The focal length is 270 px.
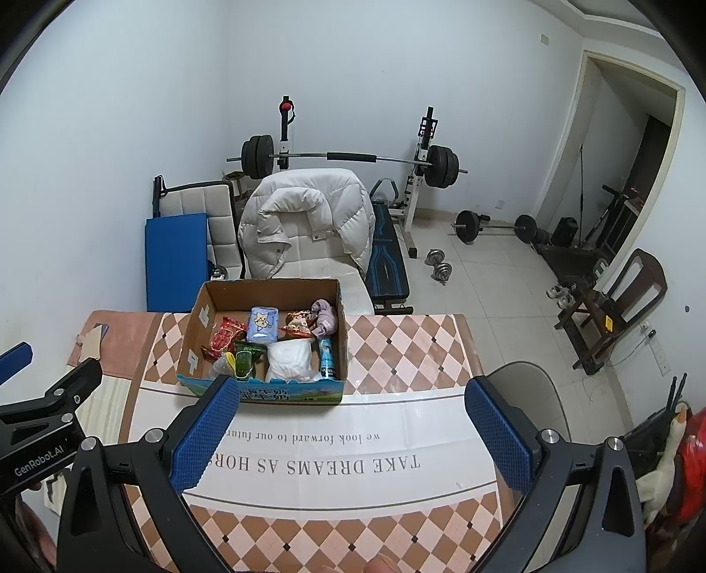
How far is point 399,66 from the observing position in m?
1.34

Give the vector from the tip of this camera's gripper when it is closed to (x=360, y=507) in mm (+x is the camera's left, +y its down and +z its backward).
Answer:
(-10, 360, -269)

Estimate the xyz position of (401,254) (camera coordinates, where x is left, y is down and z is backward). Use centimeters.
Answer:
(-31.2, -28.4, -181.0)

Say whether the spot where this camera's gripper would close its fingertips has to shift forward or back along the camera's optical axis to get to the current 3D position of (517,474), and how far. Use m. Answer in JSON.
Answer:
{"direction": "back", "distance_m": 0.069}

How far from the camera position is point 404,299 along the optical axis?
5.400 feet

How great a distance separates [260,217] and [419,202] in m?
1.60

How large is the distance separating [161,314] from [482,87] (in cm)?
232.4

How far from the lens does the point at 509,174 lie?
1970 mm

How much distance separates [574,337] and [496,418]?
84.55 inches

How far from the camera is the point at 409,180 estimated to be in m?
1.90

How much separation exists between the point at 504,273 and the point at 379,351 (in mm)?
1790

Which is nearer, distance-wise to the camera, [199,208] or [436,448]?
[436,448]

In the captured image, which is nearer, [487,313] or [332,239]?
[332,239]

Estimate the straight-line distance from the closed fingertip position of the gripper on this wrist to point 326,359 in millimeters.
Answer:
461

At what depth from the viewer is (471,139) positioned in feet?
5.75

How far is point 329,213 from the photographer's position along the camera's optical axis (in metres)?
1.12

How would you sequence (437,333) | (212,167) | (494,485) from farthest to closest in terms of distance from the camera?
1. (212,167)
2. (437,333)
3. (494,485)

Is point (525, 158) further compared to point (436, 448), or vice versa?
point (525, 158)

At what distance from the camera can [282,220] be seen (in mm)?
1095

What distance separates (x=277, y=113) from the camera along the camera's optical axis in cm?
155.7

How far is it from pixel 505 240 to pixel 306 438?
8.312 feet

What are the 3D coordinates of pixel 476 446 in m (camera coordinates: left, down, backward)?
(-0.268, 0.331, -0.492)

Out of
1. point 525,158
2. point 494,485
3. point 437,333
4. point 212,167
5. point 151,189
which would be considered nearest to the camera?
point 494,485

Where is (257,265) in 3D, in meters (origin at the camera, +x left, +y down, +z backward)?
(0.455, -0.146, -1.204)

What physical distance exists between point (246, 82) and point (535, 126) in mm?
2284

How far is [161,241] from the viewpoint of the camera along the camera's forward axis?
3.056 ft

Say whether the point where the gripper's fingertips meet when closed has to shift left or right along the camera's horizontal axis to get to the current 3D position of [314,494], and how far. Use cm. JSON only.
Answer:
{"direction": "left", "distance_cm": 7.7}
